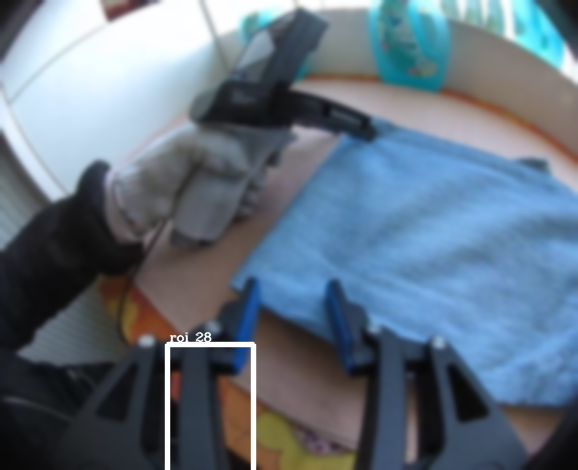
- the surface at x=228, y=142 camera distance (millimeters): 136
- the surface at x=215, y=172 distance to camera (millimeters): 150
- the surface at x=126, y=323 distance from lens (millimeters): 158
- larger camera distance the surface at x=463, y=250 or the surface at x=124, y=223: surface at x=124, y=223
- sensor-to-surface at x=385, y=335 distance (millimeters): 70
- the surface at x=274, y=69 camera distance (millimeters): 114
